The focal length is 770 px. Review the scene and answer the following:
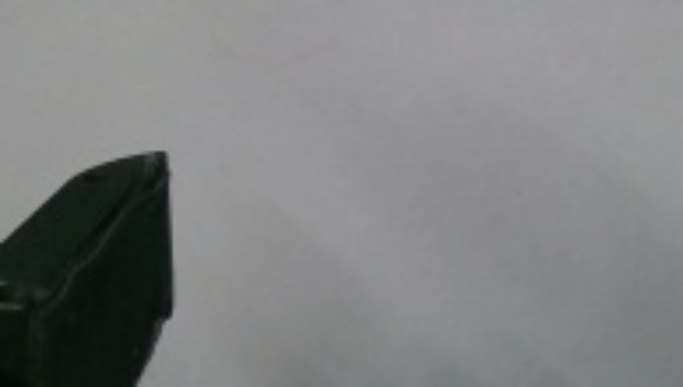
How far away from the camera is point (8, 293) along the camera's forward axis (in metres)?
0.064

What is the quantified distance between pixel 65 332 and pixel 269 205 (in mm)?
96

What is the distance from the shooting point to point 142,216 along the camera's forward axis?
83 millimetres

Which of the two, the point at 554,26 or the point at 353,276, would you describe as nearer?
the point at 353,276

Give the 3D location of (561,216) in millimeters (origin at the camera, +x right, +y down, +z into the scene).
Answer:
(42, 4, 147)

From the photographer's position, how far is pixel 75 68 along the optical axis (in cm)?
19.8

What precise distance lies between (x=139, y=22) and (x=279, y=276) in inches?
3.63

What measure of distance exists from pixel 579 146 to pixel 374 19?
6.3 cm

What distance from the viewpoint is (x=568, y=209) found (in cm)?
14.8

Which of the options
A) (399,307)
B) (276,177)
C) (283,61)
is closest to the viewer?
(399,307)

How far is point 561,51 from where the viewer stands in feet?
0.564

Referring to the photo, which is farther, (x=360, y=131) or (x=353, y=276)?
(x=360, y=131)

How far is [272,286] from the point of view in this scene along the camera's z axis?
150 mm

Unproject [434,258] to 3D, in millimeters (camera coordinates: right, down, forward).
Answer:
(18, 12, 147)

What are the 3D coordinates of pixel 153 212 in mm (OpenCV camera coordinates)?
(-21, 2, 87)

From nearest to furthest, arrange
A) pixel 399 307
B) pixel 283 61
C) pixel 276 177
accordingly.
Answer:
pixel 399 307 → pixel 276 177 → pixel 283 61

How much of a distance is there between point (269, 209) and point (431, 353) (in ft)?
0.153

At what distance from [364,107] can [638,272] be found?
0.226 feet

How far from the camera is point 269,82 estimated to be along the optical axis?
183mm

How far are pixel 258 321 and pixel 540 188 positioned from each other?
6.1cm

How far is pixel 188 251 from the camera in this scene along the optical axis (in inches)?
6.22

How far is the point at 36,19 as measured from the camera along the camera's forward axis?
21.4cm

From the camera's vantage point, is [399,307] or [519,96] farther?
[519,96]
